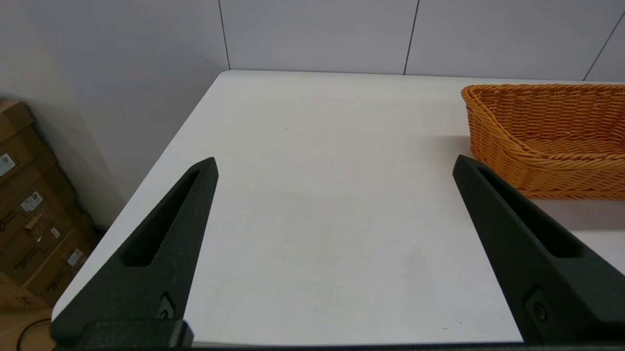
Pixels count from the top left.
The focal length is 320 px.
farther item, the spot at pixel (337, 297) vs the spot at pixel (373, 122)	The spot at pixel (373, 122)
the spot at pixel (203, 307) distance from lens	28.5 cm
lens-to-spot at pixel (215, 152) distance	46.3 cm
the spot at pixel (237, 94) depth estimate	60.8 cm
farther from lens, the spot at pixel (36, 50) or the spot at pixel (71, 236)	The spot at pixel (71, 236)
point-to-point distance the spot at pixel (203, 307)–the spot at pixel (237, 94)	43.2 cm
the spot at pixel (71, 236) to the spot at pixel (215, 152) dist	94.0 cm
